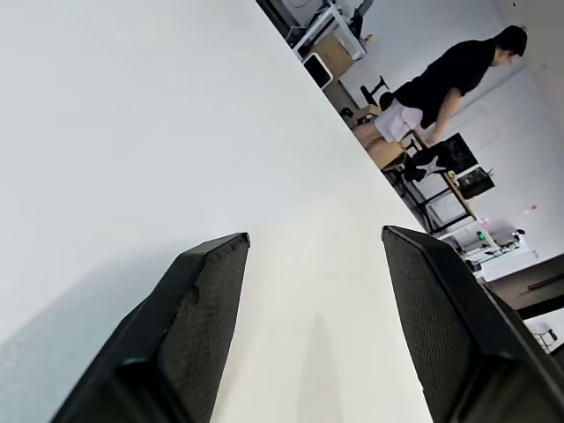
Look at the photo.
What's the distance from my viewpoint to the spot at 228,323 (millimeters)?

I'd estimate 82 millimeters.

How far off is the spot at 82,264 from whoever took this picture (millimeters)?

I'd estimate 91 millimeters.

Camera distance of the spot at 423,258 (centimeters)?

About 6.7 centimeters.

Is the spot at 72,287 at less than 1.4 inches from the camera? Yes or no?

No.

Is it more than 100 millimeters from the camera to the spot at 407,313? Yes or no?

No.

